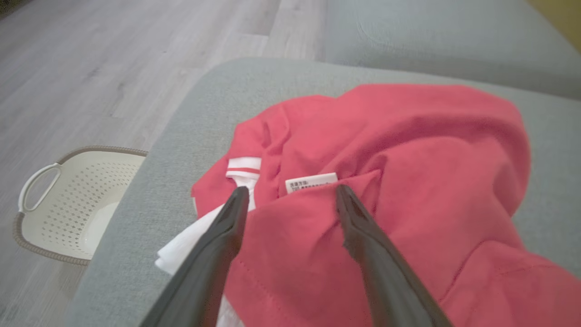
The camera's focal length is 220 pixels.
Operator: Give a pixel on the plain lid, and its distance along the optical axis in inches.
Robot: I don't see a plain lid.
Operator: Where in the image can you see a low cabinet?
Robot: I can't spot any low cabinet.
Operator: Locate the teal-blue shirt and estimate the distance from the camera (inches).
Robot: I can't see the teal-blue shirt here.
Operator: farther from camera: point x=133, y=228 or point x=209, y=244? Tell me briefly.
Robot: That would be point x=133, y=228.
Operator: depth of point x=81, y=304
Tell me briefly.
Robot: The depth is 6.5 inches.
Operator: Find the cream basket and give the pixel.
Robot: x=59, y=209
